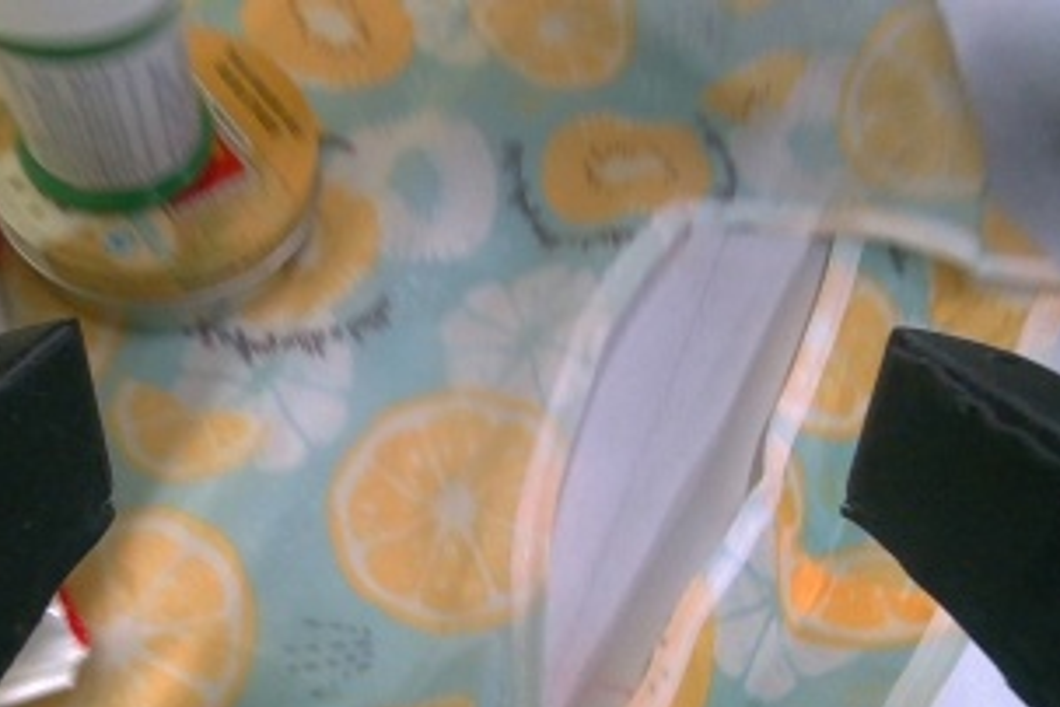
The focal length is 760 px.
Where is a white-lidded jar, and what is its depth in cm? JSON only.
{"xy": [103, 103], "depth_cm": 13.3}
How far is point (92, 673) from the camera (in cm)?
13.7
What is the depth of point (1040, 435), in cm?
6.6
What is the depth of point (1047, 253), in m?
0.217
